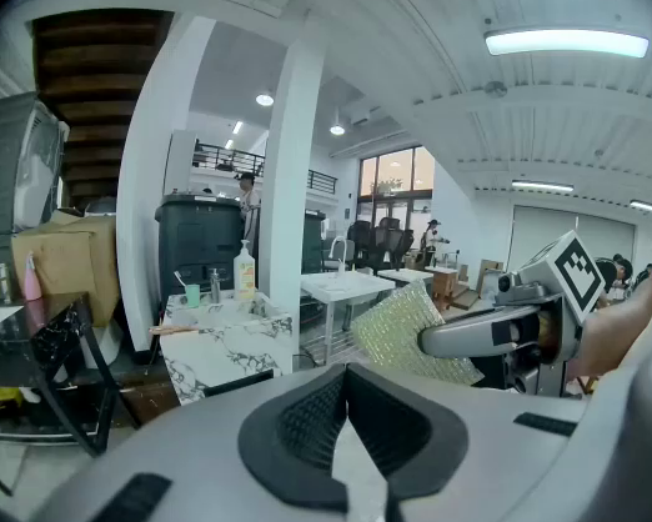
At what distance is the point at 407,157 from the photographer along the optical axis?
6.04 m

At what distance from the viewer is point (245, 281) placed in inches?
36.90

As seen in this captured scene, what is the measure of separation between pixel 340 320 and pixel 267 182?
1.42 meters

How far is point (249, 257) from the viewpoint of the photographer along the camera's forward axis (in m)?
0.94

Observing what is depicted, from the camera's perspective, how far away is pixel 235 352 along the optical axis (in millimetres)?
592

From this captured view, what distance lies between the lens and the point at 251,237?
1681mm

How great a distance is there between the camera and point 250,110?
439.2 centimetres

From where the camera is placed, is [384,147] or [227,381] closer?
[227,381]

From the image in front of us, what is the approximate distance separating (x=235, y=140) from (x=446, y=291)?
7.26m

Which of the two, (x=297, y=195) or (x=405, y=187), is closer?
(x=297, y=195)

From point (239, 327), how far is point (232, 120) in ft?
21.00

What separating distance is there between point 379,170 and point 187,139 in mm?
6629

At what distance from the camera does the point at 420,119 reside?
2065mm

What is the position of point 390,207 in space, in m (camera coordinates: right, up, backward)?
(2.348, 1.990, -6.667)

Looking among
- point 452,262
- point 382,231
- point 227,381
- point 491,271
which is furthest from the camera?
point 452,262

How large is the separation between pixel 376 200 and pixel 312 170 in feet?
8.64

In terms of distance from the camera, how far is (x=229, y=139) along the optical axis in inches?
210.13

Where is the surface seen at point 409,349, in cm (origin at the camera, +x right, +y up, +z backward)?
(7.6, -8.1, -15.4)

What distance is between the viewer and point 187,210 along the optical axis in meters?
1.05

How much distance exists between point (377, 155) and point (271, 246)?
7.31m

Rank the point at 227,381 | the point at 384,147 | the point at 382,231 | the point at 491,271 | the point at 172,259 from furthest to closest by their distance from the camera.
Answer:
the point at 384,147
the point at 491,271
the point at 382,231
the point at 172,259
the point at 227,381

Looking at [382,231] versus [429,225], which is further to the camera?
[429,225]

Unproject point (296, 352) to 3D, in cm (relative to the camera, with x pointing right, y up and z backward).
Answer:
(-22.9, -69.0, -133.0)
